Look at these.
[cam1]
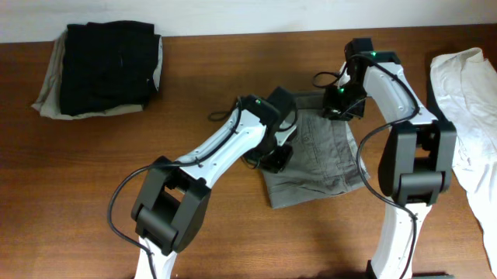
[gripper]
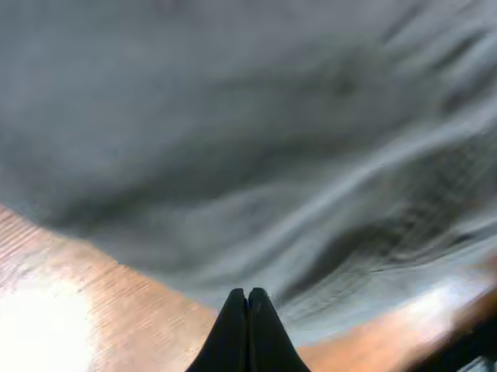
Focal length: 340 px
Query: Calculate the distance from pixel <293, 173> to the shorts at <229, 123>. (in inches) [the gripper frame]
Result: Around 1.6 inches.
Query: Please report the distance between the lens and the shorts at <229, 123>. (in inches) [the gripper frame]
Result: 5.5 inches or so.
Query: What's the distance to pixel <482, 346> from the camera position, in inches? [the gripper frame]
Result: I'd estimate 10.7 inches.
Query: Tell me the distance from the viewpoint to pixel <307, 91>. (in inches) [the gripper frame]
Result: Roughly 5.6 inches.
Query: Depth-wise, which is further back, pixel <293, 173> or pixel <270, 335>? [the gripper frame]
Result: Pixel <293, 173> is the farther one.
